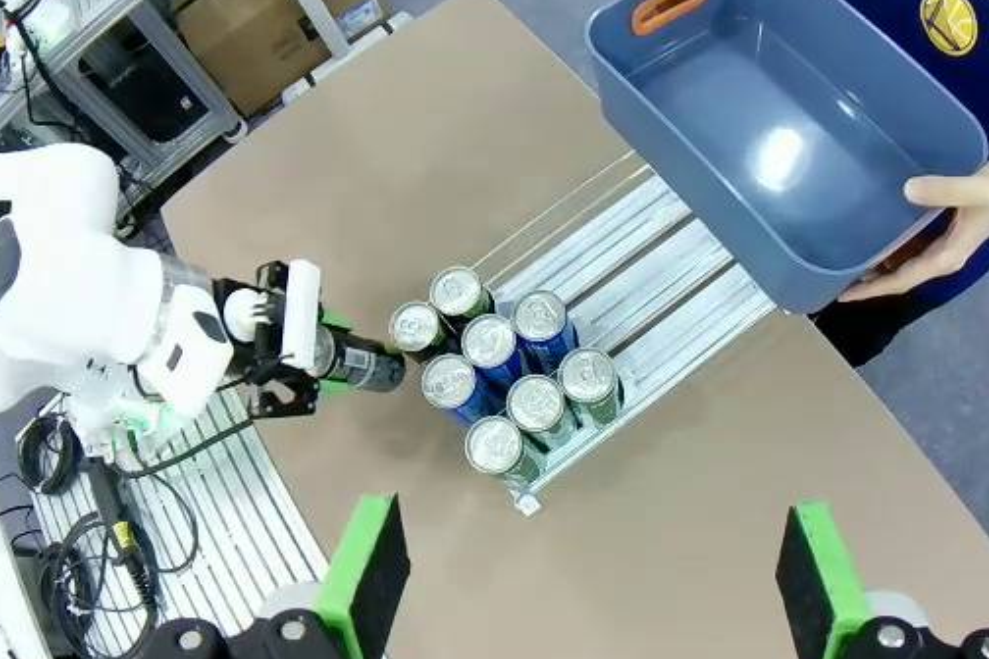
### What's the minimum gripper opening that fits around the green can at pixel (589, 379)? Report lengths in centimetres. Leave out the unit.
4.7

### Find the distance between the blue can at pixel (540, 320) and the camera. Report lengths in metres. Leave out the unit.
0.652

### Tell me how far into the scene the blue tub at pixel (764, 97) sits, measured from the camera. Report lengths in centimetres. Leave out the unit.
59.6

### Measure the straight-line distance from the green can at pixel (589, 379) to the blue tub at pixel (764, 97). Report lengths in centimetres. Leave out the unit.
29.8

